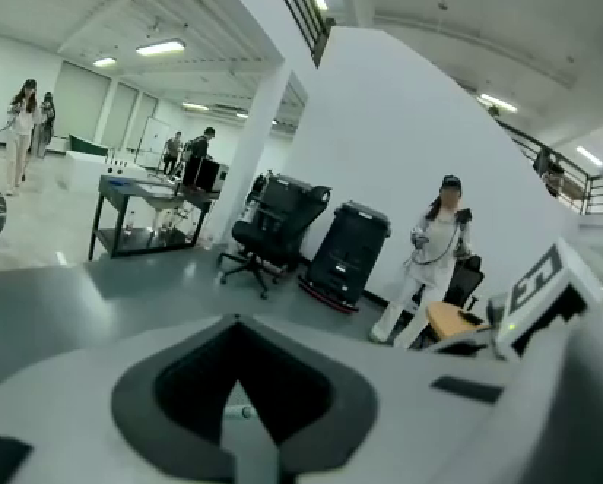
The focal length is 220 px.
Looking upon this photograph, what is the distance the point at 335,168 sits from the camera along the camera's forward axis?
287.0cm

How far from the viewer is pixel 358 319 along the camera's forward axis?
2326mm

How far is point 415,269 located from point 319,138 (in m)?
2.033

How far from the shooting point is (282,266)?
101.72 inches

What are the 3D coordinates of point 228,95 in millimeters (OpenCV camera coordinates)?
(-1359, -2970, 3681)

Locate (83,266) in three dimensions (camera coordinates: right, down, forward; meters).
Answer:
(-1.483, 0.240, 1.075)

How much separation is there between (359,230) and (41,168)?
17.385 ft

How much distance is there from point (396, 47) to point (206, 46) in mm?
2759

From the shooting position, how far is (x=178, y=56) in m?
2.480

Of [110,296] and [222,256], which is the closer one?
[110,296]

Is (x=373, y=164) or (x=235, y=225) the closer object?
(x=235, y=225)

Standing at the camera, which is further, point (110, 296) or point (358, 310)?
point (358, 310)

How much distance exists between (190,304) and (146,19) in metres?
3.385

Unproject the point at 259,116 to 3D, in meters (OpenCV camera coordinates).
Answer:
(-0.429, -1.428, 2.221)

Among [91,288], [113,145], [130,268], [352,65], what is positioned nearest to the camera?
[91,288]

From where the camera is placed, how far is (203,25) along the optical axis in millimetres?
1693

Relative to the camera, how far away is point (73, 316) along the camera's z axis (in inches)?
29.88

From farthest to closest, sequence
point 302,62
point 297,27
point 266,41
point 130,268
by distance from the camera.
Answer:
point 302,62 → point 297,27 → point 266,41 → point 130,268

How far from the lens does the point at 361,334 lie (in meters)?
2.064

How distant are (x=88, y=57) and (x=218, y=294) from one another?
531.7 cm

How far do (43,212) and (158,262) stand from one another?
1739mm

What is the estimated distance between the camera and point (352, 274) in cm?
233.2

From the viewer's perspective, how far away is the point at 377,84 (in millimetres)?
2592
